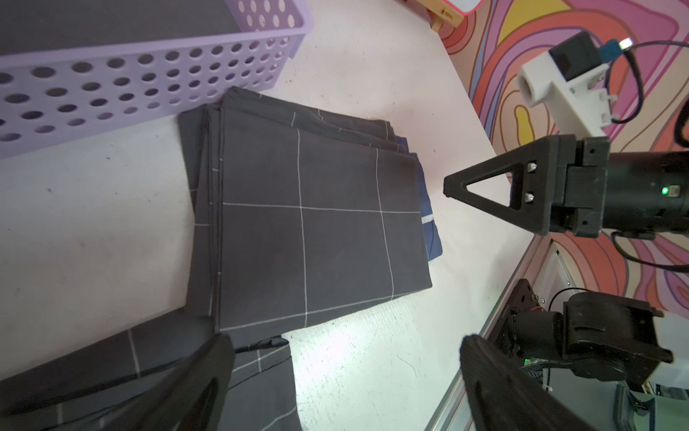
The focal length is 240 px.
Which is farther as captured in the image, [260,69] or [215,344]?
[260,69]

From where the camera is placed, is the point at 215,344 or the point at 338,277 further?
the point at 338,277

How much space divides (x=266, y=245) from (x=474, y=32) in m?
0.63

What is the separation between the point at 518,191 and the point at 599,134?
0.07 metres

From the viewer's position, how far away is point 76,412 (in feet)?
0.44

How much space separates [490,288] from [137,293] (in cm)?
44.3

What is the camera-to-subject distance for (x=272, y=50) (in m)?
0.20

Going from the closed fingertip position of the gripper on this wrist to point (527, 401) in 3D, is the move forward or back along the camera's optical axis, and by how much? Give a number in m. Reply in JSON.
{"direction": "back", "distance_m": 0.032}

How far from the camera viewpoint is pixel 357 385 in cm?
23.2

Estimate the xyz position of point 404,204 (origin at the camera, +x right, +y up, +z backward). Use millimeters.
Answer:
(75, 9, -302)

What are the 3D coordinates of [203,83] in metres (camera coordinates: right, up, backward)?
(-0.109, 0.094, -0.186)

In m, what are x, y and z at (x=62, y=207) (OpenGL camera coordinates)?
(-0.184, 0.003, -0.157)

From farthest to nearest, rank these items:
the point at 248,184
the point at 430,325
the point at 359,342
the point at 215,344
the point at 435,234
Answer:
the point at 435,234 > the point at 430,325 > the point at 359,342 > the point at 248,184 > the point at 215,344

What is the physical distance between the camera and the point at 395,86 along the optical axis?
1.268 ft

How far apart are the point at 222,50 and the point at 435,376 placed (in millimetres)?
365

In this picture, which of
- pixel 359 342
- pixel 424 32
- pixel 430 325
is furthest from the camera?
pixel 424 32

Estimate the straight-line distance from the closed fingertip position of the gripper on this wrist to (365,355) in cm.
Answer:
17.3

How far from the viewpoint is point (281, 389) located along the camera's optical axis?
7.39 inches

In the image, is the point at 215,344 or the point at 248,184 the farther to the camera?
the point at 248,184

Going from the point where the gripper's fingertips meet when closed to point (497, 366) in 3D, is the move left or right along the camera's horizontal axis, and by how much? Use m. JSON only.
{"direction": "right", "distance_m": 0.048}

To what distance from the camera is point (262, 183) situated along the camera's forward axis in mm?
215

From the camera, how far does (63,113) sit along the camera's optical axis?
0.464ft

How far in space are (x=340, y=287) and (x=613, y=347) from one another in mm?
315

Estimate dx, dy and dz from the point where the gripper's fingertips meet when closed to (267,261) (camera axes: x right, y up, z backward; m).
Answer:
(-0.064, 0.012, -0.105)

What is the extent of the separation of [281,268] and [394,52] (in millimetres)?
390

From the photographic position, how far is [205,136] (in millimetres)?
202

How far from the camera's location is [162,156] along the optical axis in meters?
0.19
